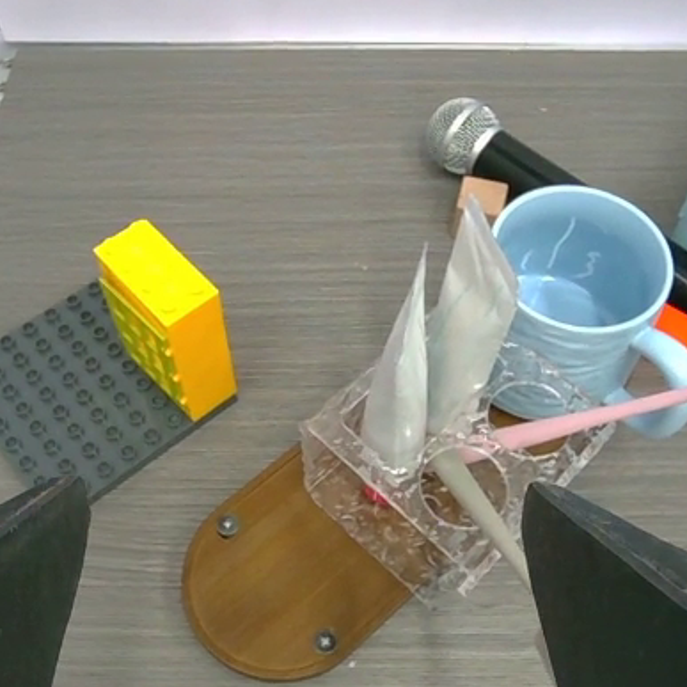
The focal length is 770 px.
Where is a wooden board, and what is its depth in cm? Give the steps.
Location: (286, 588)
Edge pixels: (221, 506), (339, 662)
Apparent size = sqrt((339 - 221)^2 + (662 - 506)^2) = 196 px
Real size ≈ 9.8 cm
Depth = focal length * real size / apparent size = 770 * 9.8 / 196 = 38.5 cm
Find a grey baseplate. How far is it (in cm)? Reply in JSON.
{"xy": [78, 416], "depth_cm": 45.0}
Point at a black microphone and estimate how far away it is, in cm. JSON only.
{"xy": [474, 150], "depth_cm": 51.7}
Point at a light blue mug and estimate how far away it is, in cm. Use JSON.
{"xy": [584, 247], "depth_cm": 41.8}
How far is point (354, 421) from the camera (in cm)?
34.4
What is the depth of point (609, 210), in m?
0.392
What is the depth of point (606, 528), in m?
0.114
